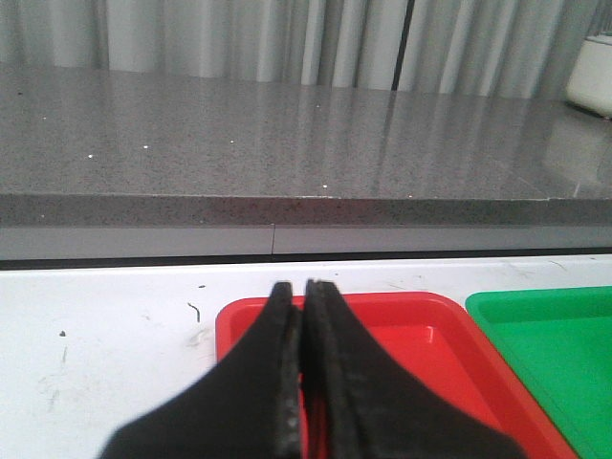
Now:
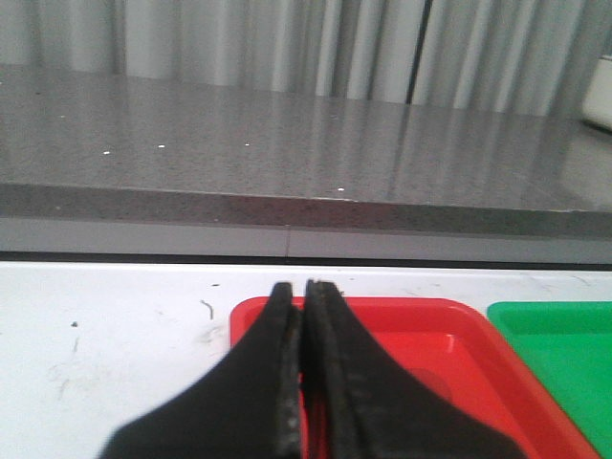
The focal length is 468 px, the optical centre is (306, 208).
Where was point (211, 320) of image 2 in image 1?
[198, 323]
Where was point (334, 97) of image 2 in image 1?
[319, 85]
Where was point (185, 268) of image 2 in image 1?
[173, 269]
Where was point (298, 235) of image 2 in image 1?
[283, 233]
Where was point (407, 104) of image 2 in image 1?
[393, 91]
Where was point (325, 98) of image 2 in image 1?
[311, 88]
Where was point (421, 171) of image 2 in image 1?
[404, 163]
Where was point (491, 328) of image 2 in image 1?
[469, 319]
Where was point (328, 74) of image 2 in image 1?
[313, 62]
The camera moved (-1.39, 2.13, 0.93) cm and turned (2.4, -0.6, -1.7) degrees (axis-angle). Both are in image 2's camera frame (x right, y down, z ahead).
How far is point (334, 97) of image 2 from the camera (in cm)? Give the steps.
In image 1: (319, 85)
Lens distortion: small
Corrected for the turn = (319, 85) rotated by (-2.4, 0.6, 1.7) degrees = (327, 106)
Disparity in y = 106 - 97 = 9 px, too small to triangulate
Depth: about 116.5 cm
